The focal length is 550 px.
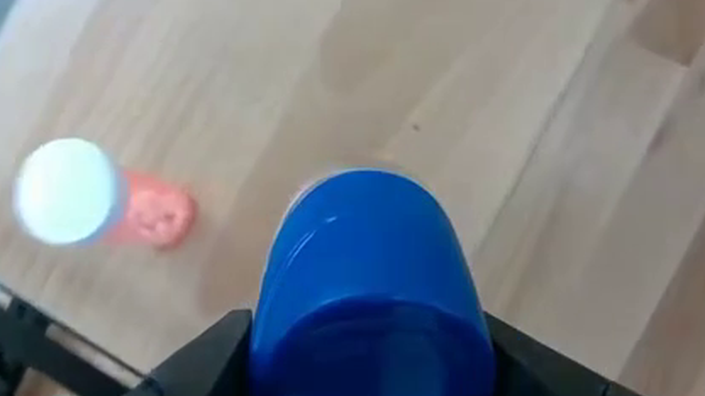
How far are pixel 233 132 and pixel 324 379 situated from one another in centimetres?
12.9

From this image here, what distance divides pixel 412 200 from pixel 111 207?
0.075m

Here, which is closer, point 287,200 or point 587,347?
point 287,200

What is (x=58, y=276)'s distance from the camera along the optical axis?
191mm

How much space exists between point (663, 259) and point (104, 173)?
0.301 metres

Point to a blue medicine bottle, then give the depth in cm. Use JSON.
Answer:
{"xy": [363, 356], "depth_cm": 8.0}

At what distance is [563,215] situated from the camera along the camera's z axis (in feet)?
1.063

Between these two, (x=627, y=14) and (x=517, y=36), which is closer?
(x=517, y=36)

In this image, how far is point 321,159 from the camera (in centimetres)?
18.9

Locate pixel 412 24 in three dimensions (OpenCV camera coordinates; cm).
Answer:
(2.0, -5.8, 19.2)

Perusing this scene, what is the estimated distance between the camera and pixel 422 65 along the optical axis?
190mm

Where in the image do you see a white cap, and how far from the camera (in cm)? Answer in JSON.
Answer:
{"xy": [94, 202], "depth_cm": 13.1}

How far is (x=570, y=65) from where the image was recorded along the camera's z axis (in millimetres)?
186

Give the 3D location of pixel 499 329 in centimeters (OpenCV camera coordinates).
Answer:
(2.6, 2.3, 9.7)

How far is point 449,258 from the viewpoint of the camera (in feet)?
0.311

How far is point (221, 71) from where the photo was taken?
7.75 inches

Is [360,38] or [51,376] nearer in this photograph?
[51,376]

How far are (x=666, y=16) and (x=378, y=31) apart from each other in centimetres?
22.6

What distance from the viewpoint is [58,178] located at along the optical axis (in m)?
0.132
